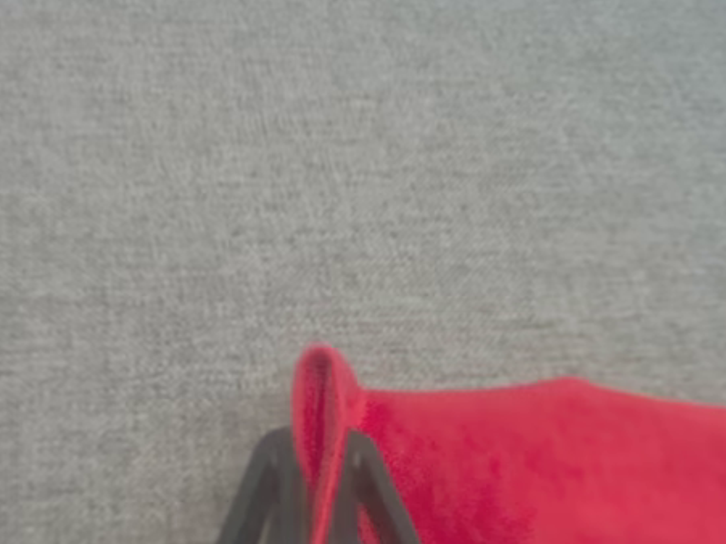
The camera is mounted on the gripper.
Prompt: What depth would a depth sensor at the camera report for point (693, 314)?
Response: approx. 0.139m

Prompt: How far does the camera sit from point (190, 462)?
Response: approx. 0.103m

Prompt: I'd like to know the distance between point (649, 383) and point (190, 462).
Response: approx. 0.074m

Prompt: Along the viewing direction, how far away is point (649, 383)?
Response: approx. 0.127m

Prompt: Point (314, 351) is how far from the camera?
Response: approx. 0.114m

